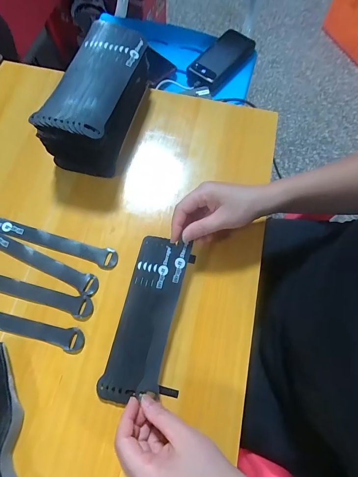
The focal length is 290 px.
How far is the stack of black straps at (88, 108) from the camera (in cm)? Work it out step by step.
Endpoints: (117, 24), (63, 169)
Actual size ≈ 21.8 cm
Apparent size = √((117 − 63)² + (169 − 24)²) = 155 px
Depth = focal length × actual size ÷ apparent size = 290 × 21.8 ÷ 155 = 40.8 cm
